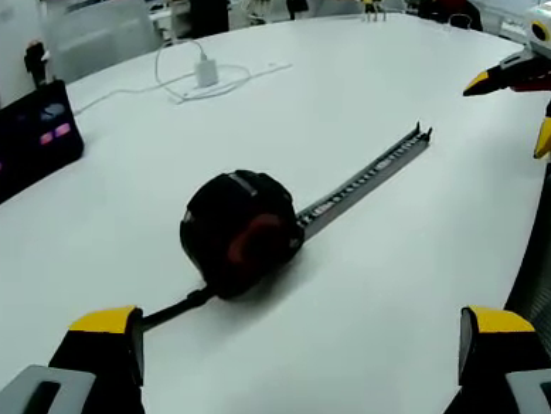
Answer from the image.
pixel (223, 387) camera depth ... 18.3 centimetres
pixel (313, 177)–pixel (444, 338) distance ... 22.0 centimetres
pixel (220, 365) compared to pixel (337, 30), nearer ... Pixel (220, 365)
